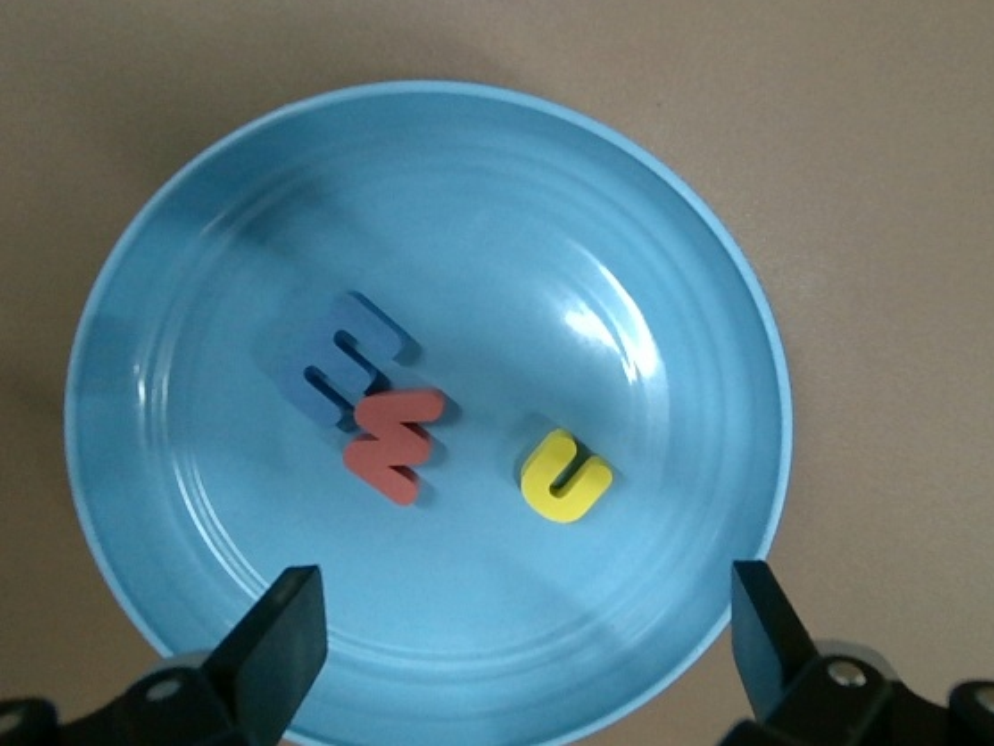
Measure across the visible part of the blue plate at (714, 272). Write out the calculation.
Physical span ≈ 19.3 cm
Edges: (65, 414), (791, 414)
Span in the image = 791 − 65 = 726 px
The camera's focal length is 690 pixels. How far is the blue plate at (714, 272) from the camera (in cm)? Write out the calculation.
Depth = focal length × physical span / span in the image = 690 × 19.3 / 726 = 18.3 cm
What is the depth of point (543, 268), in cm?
20.2
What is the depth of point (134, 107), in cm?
19.1
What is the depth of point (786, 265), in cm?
21.1
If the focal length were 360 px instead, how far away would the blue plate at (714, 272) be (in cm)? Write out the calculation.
Depth = focal length × physical span / span in the image = 360 × 19.3 / 726 = 9.6 cm
